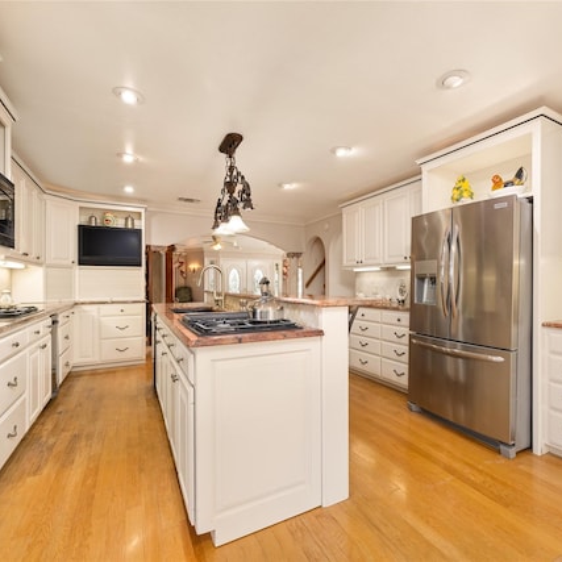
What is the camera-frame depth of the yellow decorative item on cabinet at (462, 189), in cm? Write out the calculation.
Edge pixels: (461, 175), (461, 202)
Physical span across the line of sight ~ 23.2 cm
Span in the image = 202 - 175 = 27 px
Focal length ~ 340 px
Depth = focal length * physical span / span in the image = 340 * 23.2 / 27 = 292.1 cm
